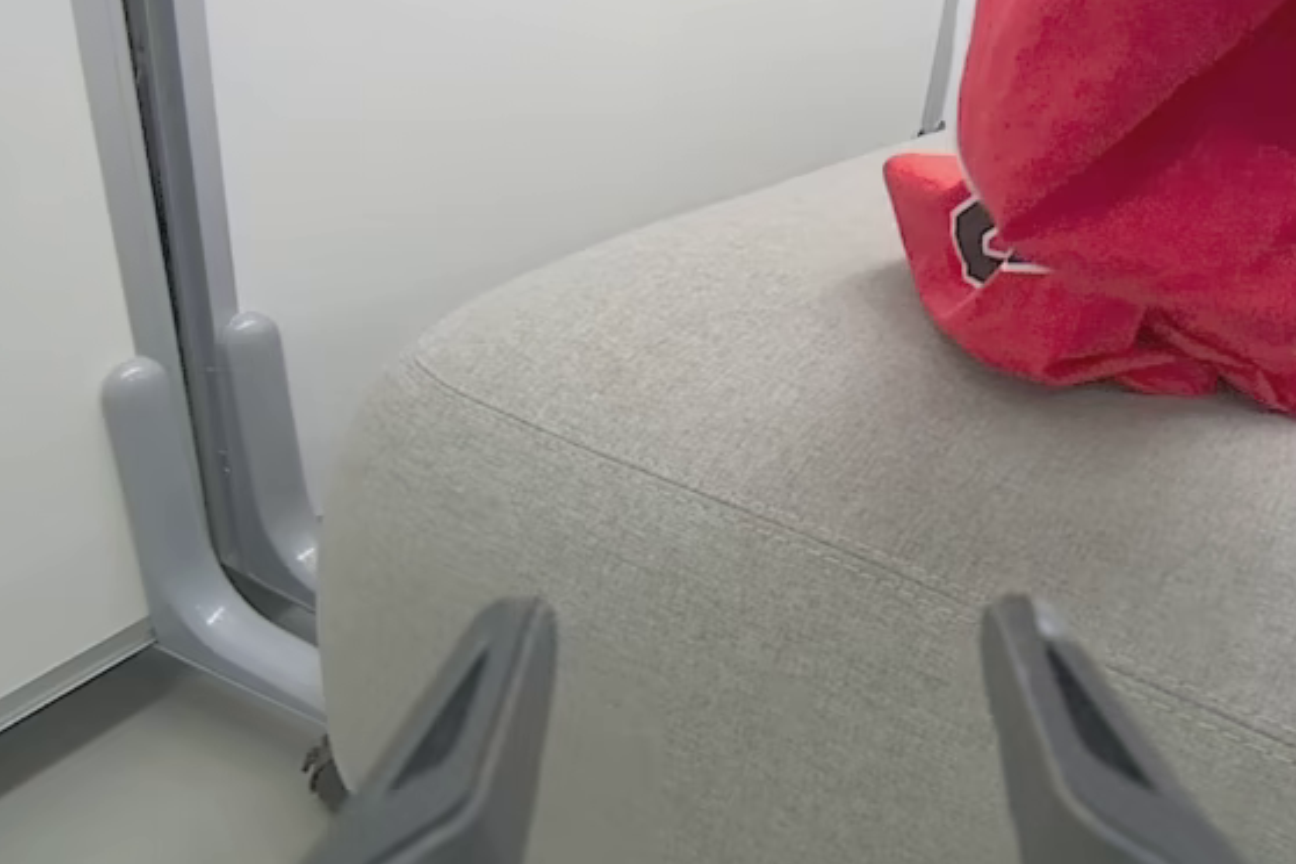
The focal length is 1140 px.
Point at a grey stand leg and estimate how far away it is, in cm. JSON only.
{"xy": [205, 623], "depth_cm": 68.8}
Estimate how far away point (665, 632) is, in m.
0.383
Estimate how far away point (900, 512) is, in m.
0.366
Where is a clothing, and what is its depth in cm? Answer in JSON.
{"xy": [1278, 59], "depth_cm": 29.0}
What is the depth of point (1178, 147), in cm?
30.3
